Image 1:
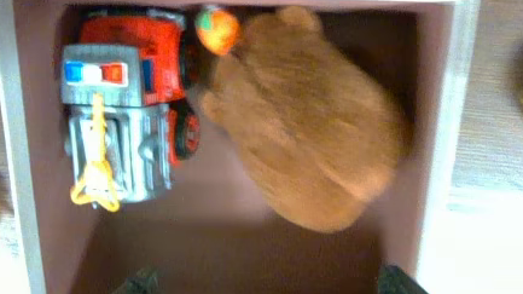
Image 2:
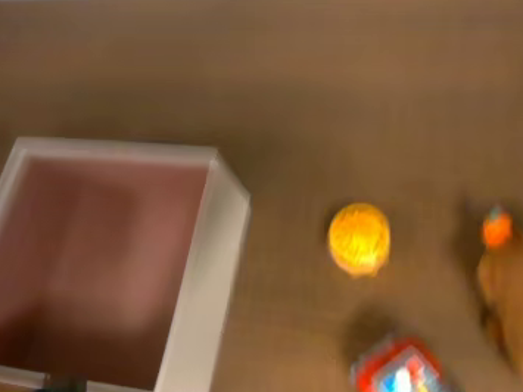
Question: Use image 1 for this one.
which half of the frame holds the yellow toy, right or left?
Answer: left

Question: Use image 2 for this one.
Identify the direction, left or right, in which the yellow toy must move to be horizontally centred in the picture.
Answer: left

